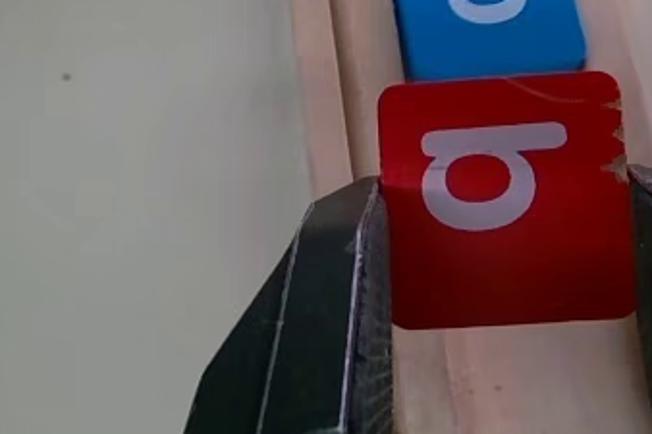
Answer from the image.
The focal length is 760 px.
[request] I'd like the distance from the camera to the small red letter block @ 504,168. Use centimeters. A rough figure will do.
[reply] 10
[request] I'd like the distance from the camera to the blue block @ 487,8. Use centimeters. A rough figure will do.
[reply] 13
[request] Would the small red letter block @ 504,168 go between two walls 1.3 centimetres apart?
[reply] No.
